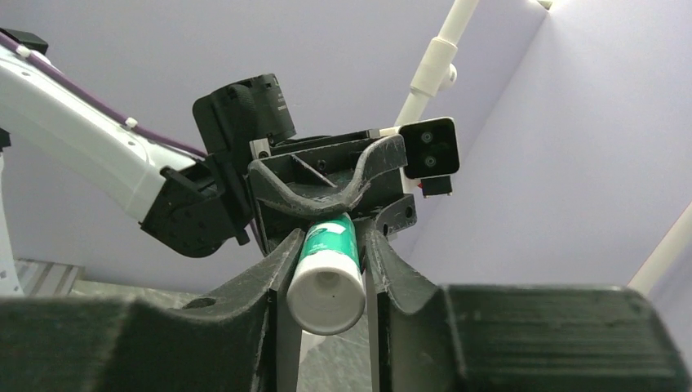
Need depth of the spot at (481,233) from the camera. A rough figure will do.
0.81 m
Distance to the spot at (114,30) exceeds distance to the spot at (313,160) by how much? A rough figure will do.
0.32 m
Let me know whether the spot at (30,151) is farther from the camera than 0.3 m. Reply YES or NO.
YES
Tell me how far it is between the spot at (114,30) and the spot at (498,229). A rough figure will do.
0.79 m
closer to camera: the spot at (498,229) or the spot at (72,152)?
The spot at (72,152)
